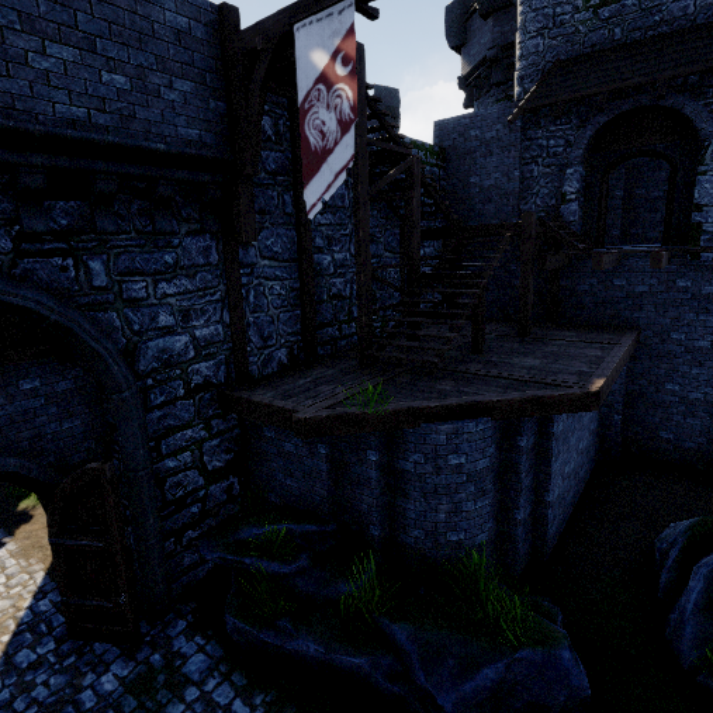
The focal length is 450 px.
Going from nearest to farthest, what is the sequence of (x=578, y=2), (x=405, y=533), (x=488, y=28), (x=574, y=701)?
(x=574, y=701) → (x=405, y=533) → (x=578, y=2) → (x=488, y=28)

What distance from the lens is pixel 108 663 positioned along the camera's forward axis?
24.7ft

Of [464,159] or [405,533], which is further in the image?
[464,159]

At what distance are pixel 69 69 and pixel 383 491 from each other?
8.23 m

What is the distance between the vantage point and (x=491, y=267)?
36.7ft

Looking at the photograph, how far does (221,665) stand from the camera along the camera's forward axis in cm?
731

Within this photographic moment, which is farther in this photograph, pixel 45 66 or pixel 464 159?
pixel 464 159

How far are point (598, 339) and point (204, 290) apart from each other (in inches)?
405

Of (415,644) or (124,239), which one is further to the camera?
(124,239)

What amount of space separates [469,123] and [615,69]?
14.0 feet

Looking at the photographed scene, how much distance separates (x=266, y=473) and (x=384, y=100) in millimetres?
29324

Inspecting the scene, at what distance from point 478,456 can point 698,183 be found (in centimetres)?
1020

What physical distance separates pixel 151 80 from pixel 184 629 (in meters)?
9.36

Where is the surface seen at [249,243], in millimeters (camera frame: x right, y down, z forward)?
(-2272, -2375, 9249)

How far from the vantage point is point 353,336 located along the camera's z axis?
12674 mm

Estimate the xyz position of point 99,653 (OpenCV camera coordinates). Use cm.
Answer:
(-454, 520, 771)

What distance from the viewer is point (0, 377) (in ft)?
22.0

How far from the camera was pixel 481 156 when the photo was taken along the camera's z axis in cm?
1541

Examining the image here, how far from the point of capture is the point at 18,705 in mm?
6804

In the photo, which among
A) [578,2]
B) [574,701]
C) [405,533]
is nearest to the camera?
[574,701]

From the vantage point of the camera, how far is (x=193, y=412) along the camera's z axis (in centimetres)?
862

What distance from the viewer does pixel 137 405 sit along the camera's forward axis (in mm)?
7397

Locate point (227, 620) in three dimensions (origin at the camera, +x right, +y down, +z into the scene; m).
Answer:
(-2.21, 4.44, 7.54)
